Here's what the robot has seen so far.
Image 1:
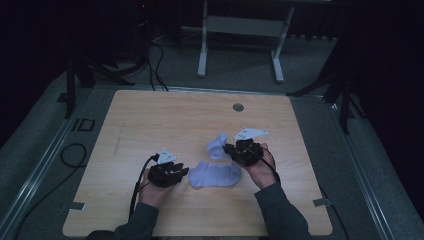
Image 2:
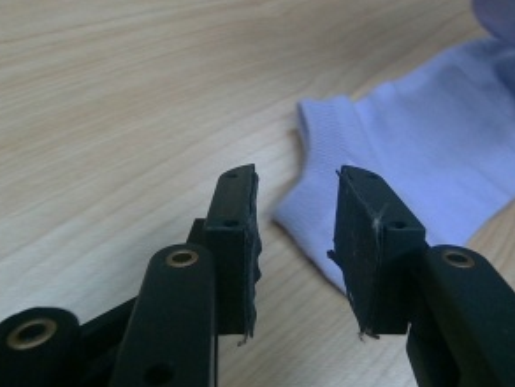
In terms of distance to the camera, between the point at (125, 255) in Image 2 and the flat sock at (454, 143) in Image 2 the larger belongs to the flat sock at (454, 143) in Image 2.
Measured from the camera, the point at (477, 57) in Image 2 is 21 cm away.
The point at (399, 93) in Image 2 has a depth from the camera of 19 cm.
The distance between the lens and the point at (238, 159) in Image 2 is 16 cm.
